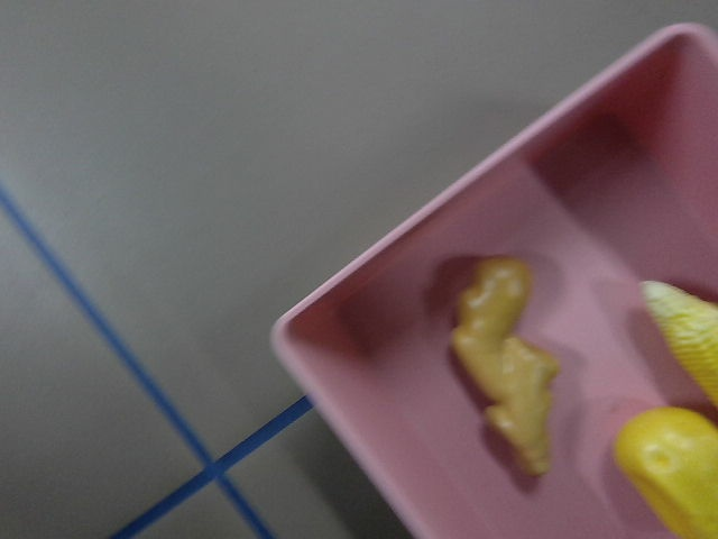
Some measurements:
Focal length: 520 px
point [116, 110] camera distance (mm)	370
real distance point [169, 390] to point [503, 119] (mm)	301
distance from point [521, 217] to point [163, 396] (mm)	278
